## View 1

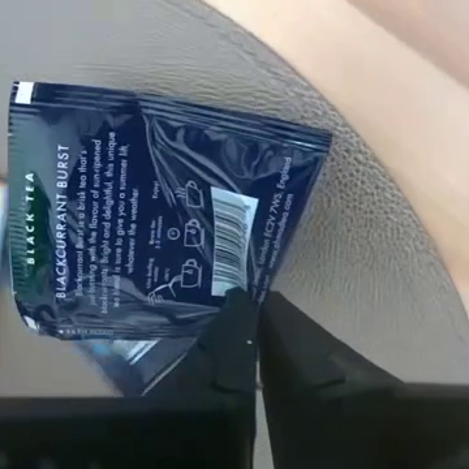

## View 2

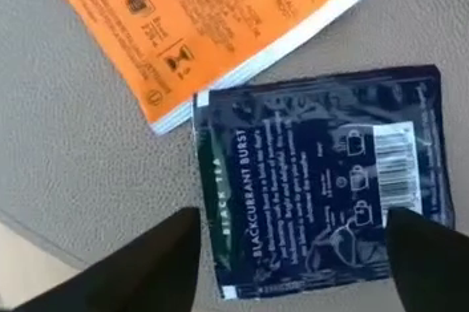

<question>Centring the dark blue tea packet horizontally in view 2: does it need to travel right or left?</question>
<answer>Left.</answer>
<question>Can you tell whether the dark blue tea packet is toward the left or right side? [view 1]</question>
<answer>Left.</answer>
